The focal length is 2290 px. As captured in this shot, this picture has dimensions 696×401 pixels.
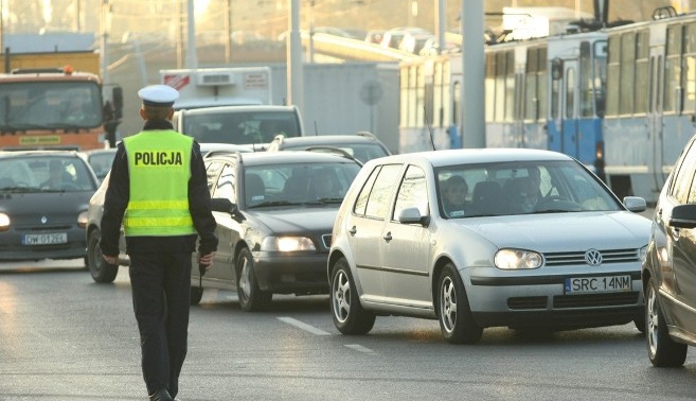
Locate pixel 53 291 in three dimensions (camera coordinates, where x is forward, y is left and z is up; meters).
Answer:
(23.99, 3.09, -0.95)

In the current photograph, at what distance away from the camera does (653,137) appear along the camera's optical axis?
126 ft

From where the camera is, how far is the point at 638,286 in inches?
599

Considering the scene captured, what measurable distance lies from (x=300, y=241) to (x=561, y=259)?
4673 mm

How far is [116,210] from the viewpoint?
1143 centimetres

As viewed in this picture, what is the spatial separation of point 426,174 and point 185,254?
5076 millimetres

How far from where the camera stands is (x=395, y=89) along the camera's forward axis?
71443 millimetres

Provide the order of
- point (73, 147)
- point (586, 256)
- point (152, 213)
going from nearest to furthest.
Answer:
point (152, 213) → point (586, 256) → point (73, 147)

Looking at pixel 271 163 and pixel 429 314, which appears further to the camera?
pixel 271 163

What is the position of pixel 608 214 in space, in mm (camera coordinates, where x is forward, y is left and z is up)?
(15966, -1820, -100)

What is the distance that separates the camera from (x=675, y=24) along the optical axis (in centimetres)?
3689

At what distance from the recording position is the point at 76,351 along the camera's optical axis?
15.8 meters

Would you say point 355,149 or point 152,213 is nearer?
point 152,213

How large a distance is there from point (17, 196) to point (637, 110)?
14379mm

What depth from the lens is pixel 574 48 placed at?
141 feet

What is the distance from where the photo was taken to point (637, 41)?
3923 cm

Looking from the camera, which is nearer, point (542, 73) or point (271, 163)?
point (271, 163)

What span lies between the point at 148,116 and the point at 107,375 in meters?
2.78

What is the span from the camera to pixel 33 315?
19960 millimetres

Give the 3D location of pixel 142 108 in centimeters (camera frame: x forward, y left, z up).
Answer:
(1170, 105, 47)

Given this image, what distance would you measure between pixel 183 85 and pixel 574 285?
2975 centimetres

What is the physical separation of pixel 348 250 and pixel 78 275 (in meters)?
10.8

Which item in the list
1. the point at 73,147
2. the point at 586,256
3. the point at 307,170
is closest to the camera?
the point at 586,256
